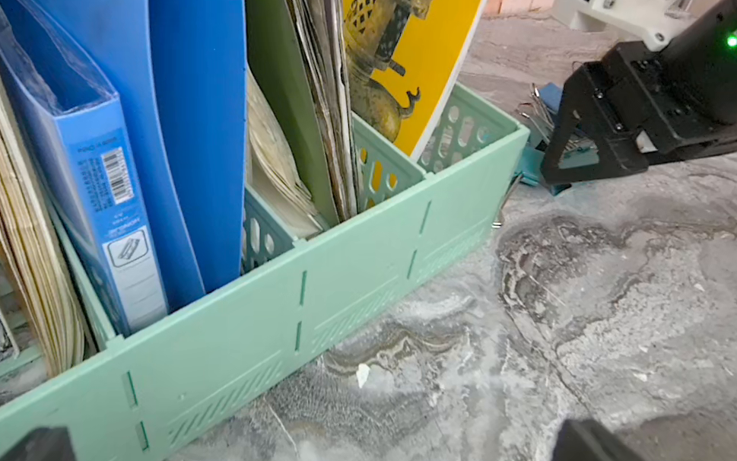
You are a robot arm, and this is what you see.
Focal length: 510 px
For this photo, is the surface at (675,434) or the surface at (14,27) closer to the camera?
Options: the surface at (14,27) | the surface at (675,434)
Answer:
the surface at (14,27)
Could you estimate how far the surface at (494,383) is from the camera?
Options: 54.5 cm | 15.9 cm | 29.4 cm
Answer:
29.4 cm
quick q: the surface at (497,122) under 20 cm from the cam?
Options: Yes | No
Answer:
No
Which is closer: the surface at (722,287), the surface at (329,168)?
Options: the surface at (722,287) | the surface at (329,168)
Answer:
the surface at (329,168)
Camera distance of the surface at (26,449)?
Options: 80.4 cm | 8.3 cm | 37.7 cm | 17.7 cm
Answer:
8.3 cm
